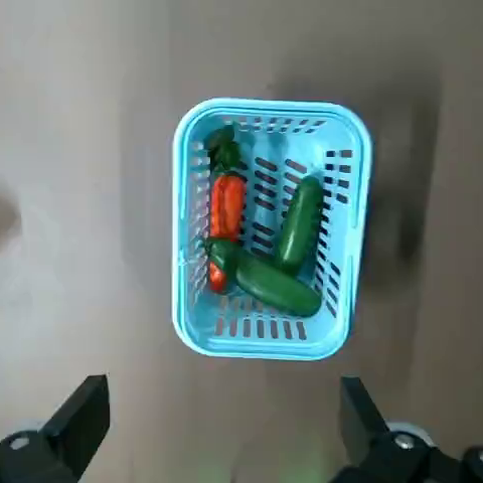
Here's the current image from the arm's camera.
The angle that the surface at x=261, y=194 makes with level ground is 0 degrees.
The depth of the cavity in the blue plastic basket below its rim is 15.3 cm.
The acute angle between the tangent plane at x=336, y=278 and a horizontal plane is 86 degrees.
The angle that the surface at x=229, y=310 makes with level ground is 85 degrees.
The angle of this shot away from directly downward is 12 degrees.
